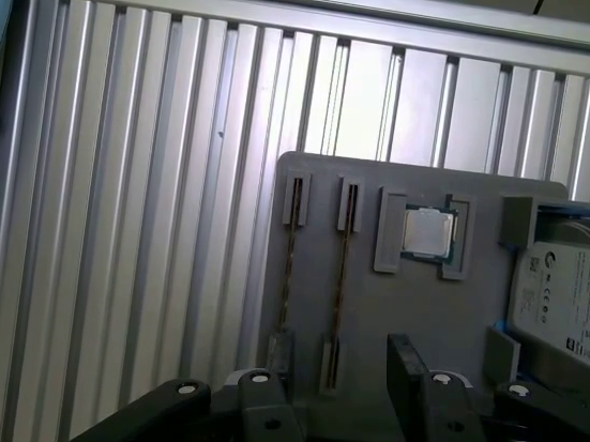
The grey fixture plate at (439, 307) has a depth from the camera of 29cm.
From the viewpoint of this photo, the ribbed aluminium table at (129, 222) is 30cm away.
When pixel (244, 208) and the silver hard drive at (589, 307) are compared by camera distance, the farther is pixel (244, 208).
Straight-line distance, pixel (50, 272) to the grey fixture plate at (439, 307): 28cm.
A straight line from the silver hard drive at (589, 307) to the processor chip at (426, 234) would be 10cm long.
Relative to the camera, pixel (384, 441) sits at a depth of 30cm.
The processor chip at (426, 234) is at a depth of 28cm.
